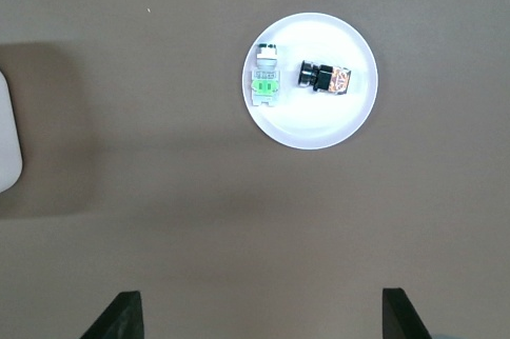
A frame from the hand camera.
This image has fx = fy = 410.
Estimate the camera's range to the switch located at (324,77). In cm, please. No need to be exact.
55
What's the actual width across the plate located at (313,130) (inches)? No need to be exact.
7
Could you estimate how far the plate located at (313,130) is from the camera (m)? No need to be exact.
0.58
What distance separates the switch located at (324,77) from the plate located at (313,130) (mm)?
77
